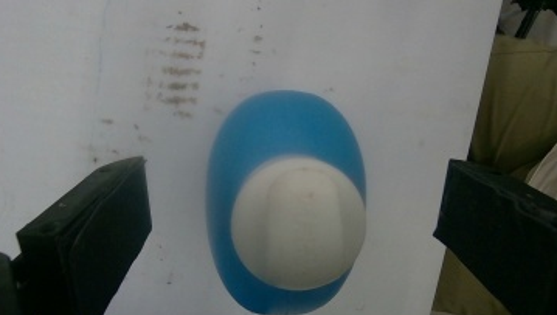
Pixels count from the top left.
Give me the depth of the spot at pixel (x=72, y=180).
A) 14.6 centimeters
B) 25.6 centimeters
B)
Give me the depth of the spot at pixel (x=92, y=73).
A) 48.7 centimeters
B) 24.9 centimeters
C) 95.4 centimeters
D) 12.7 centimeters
B)
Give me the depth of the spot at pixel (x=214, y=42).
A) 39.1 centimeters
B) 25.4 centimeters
B)
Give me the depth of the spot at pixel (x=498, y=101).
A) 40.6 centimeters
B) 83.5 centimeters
A)
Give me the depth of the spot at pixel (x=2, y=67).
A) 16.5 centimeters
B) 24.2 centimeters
B)
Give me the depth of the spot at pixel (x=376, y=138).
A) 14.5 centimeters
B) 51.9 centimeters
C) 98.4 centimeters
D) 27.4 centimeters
D)
